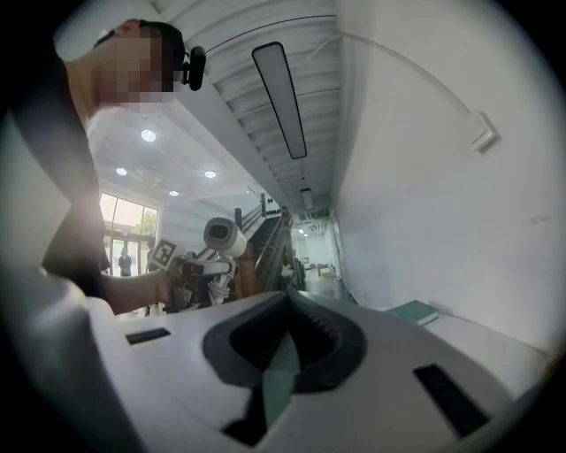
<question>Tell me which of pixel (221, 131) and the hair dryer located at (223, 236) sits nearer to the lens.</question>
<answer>the hair dryer located at (223, 236)</answer>
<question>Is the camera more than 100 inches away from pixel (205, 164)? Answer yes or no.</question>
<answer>yes</answer>
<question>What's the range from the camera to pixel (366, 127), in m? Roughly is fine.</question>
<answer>0.83 meters</answer>
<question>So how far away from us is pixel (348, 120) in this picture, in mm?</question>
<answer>1114 millimeters</answer>
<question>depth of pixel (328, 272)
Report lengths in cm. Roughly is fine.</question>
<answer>501 centimeters</answer>
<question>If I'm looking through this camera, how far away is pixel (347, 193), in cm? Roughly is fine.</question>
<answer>196 centimeters</answer>
